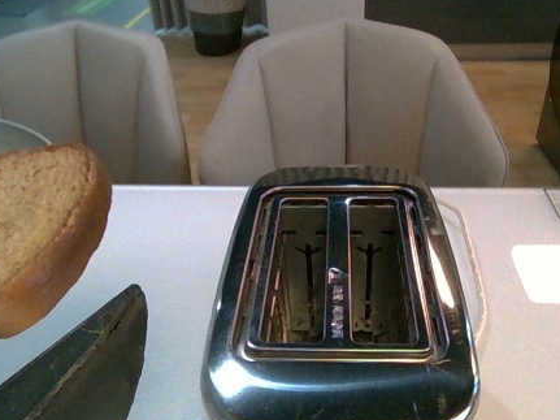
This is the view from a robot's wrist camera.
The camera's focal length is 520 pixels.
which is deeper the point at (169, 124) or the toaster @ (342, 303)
point at (169, 124)
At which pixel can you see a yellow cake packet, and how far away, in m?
No yellow cake packet in this image.
